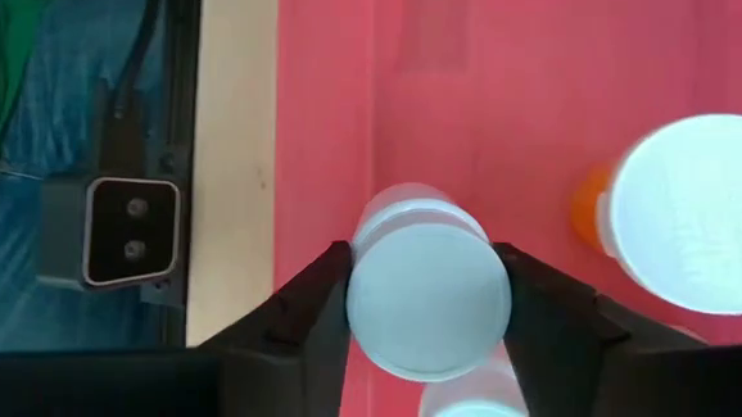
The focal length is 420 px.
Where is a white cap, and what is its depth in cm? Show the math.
Location: (709, 212)
Edges: (682, 119), (682, 307)
Size in the image = 307 - 119 = 188 px
Physical size: about 4.2 cm
Distance = focal length * physical size / size in the image = 420 * 4.2 / 188 = 9.4 cm
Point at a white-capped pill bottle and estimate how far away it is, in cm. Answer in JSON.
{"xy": [429, 294], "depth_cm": 8.6}
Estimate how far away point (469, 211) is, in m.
0.172
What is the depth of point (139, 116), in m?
0.193
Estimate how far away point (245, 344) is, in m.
0.058
